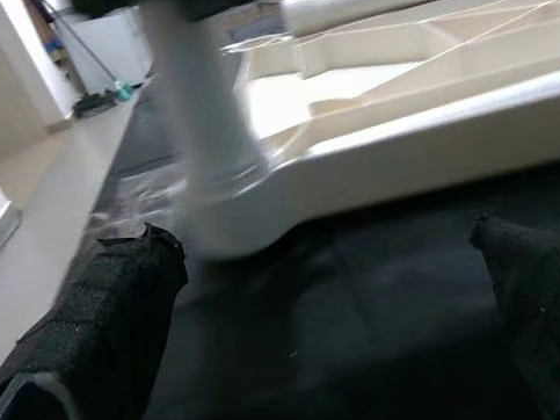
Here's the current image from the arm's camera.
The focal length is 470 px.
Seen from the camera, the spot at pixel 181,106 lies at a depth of 0.210 m.
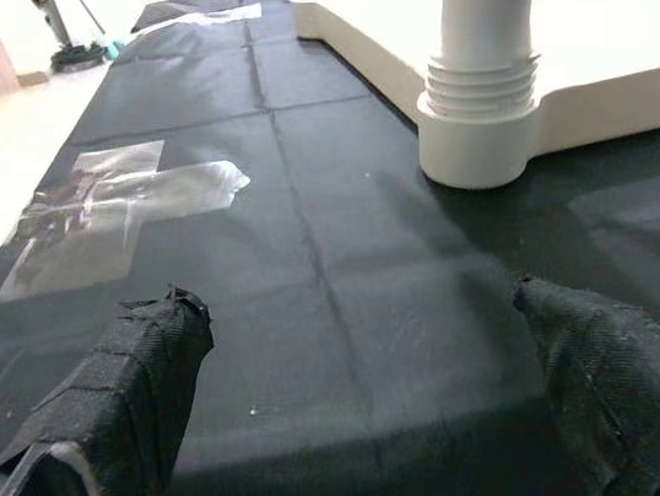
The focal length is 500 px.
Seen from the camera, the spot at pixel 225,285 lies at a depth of 0.219 m.
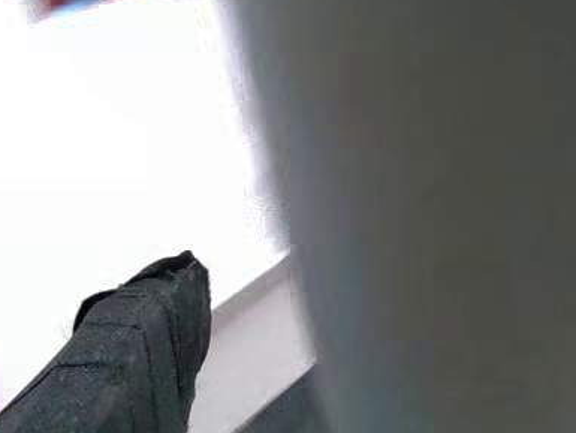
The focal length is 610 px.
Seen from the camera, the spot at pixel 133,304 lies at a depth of 0.085 m.
